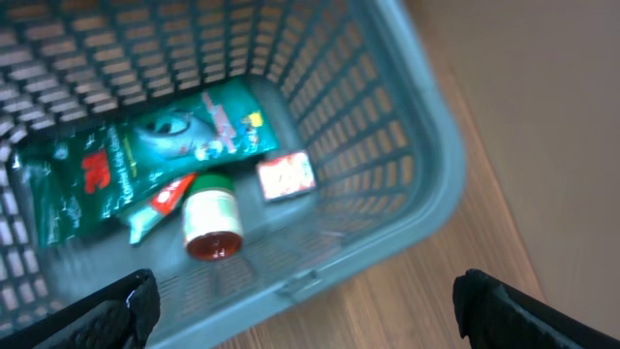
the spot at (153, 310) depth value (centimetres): 9
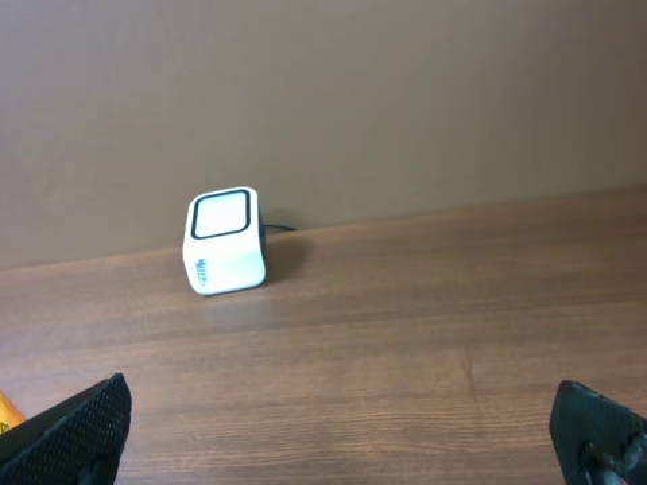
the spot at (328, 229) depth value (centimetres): 63
